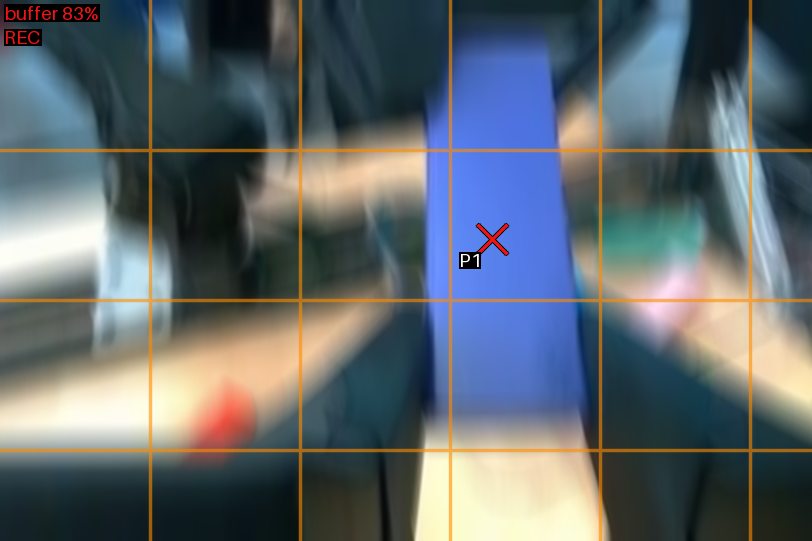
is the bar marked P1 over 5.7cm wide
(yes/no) no
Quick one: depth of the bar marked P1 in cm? 10.3
